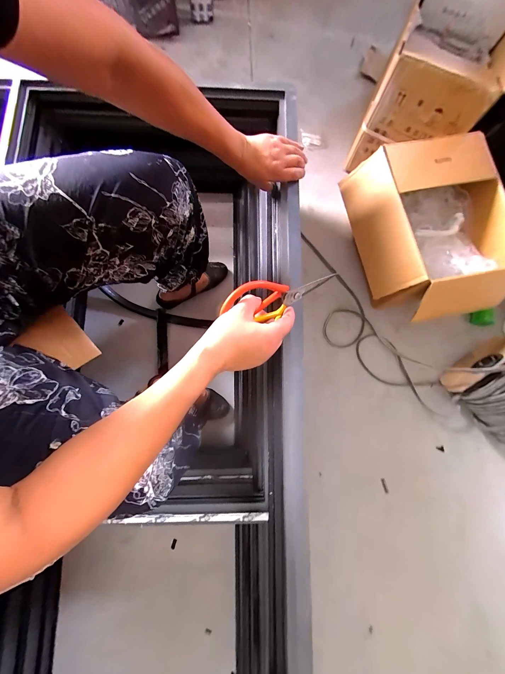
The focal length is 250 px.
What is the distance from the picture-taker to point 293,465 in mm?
447

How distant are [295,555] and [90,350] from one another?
51.7cm

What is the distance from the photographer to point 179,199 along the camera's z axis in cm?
38.3

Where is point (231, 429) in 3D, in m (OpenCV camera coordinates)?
(-0.066, 0.284, 0.763)

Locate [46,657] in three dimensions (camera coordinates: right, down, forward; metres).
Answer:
(-0.509, 0.794, 0.614)

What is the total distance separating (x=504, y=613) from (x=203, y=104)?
1414 millimetres

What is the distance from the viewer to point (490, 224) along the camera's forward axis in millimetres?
738

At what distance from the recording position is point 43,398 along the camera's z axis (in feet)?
1.036

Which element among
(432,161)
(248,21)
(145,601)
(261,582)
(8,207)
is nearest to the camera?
(8,207)

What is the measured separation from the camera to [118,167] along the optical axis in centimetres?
34.5

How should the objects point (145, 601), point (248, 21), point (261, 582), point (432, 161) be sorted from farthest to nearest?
point (248, 21)
point (145, 601)
point (432, 161)
point (261, 582)

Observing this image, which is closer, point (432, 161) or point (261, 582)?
point (261, 582)

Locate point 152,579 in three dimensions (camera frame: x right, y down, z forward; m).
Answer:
(-0.283, 0.688, 0.703)

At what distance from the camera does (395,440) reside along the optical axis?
811 millimetres

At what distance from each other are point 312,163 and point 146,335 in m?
0.994

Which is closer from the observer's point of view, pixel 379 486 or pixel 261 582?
pixel 261 582

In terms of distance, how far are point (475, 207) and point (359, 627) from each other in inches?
49.66

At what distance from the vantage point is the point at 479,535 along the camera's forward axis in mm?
734

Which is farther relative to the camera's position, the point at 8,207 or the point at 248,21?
the point at 248,21

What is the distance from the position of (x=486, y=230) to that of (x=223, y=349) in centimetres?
93.8

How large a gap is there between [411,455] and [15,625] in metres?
1.147

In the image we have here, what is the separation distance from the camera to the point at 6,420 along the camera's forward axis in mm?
281

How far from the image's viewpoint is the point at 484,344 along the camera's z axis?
2.619 ft
